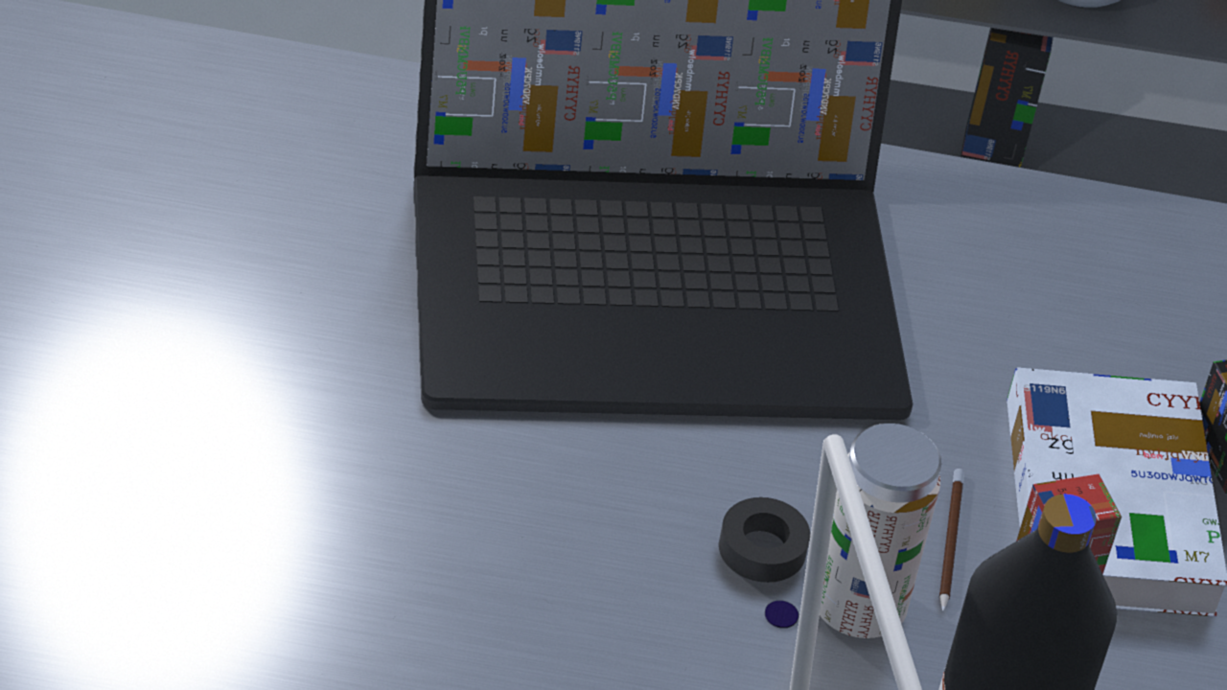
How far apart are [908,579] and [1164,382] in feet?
1.00

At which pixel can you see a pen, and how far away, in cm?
(951, 537), 218.5 cm

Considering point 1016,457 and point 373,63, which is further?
point 373,63

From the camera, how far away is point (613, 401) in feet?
7.34

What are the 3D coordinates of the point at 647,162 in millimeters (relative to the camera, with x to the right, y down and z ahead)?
(26, -137, 2392)

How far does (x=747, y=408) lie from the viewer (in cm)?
224.8

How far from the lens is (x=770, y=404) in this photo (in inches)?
88.60

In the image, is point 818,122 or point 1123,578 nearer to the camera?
point 1123,578

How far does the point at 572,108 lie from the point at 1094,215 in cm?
41.6

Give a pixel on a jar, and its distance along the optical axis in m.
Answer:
[895,519], 2.032 m

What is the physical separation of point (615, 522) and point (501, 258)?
0.838 ft

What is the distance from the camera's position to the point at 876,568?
5.819 ft

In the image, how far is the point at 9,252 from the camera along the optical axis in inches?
90.36

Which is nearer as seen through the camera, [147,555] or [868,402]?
[147,555]

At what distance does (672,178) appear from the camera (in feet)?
7.88

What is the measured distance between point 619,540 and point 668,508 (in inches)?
1.86

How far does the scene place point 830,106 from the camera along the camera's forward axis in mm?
2382

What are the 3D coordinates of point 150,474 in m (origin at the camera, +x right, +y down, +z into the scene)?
(-0.314, 0.088, 2.158)

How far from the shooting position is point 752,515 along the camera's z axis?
85.22 inches
